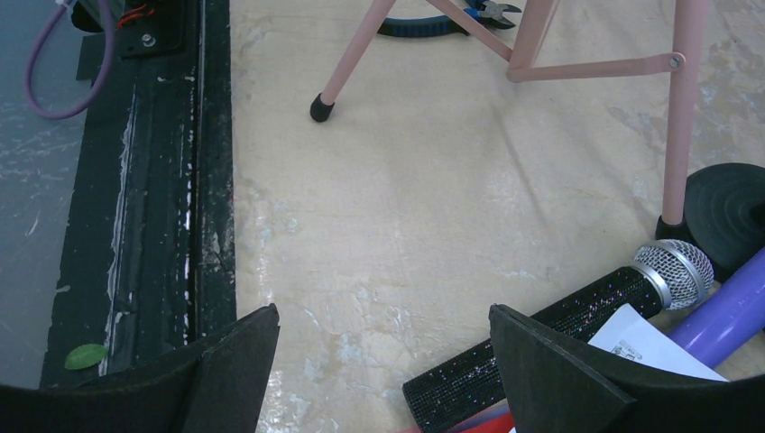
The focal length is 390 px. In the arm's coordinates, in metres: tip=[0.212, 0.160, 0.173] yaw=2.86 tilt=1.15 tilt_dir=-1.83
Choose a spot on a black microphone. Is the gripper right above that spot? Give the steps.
Black microphone: pixel (665, 280)
Spot straight below the gripper: (397, 357)
Gap right in the image ~ 0.185 m
Gap up in the image ~ 0.042 m
Image right, in the arm's axes = (cos(yaw), sin(yaw)) = (cos(2.86), sin(2.86)) = (-0.961, 0.278)
Image up, in the arm's axes = (-sin(yaw), cos(yaw)) = (-0.278, -0.961)
Move = gap right * image right + gap up * image up = 0.185 * (-0.961, 0.278) + 0.042 * (-0.278, -0.961) = (-0.189, 0.011) m
Target = tip + move = (0.212, 0.160) + (-0.189, 0.011) = (0.023, 0.171) m
Length of the move = sqrt((-0.189)**2 + 0.011**2) = 0.189 m
Lined up (within 0.02 m)? 0.189 >= 0.02, so no
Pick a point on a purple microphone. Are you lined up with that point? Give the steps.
Purple microphone: pixel (726, 320)
Spot straight below the gripper: (397, 357)
Gap right in the image ~ 0.218 m
Gap up in the image ~ 0.014 m
Image right, in the arm's axes = (cos(yaw), sin(yaw)) = (cos(2.86), sin(2.86)) = (-0.961, 0.278)
Image up, in the arm's axes = (-sin(yaw), cos(yaw)) = (-0.278, -0.961)
Move = gap right * image right + gap up * image up = 0.218 * (-0.961, 0.278) + 0.014 * (-0.278, -0.961) = (-0.213, 0.047) m
Target = tip + move = (0.212, 0.160) + (-0.213, 0.047) = (-0.001, 0.207) m
Length of the move = sqrt((-0.213)**2 + 0.047**2) = 0.218 m
Lined up (within 0.02 m)? 0.218 >= 0.02, so no
